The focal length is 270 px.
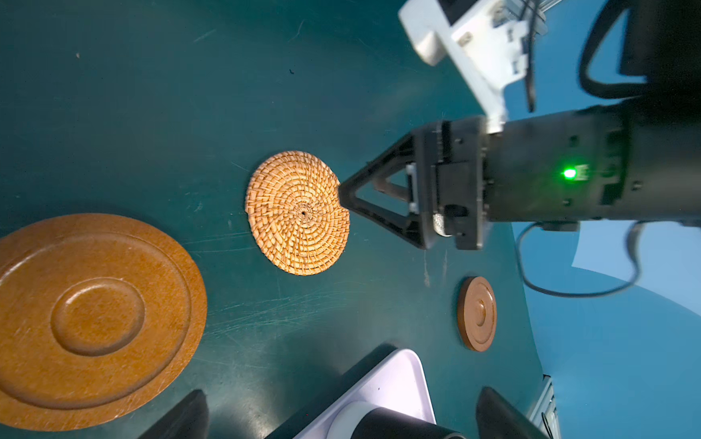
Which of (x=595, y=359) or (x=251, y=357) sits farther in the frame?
(x=595, y=359)

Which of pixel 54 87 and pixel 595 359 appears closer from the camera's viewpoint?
pixel 54 87

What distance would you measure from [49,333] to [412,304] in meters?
0.312

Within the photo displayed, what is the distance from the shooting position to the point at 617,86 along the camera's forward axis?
137 mm

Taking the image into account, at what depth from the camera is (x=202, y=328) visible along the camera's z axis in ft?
0.565

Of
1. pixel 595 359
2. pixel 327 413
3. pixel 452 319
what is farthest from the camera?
pixel 595 359

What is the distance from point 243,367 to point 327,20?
0.325m

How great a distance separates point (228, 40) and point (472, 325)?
443 mm

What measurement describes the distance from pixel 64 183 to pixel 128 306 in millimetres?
74

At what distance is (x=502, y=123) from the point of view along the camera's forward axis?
160 mm

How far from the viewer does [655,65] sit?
117 mm

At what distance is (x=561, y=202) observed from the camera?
13.8cm

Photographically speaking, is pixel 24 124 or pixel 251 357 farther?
pixel 251 357

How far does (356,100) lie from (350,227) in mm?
137

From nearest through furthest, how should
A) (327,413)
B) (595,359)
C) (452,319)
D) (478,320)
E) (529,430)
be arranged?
(529,430) → (327,413) → (452,319) → (478,320) → (595,359)

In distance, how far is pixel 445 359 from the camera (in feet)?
1.190

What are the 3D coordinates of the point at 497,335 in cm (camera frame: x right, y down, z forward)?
(26.1, 19.4, 47.0)

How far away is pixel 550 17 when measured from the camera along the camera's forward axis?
1.735ft

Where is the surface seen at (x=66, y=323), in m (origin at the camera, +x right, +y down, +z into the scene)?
(-0.153, 0.051, 0.134)

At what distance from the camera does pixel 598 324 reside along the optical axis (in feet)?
1.741

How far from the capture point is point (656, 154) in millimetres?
120

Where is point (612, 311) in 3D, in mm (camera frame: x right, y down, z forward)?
(498, 163, 515)

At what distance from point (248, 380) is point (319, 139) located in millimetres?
209
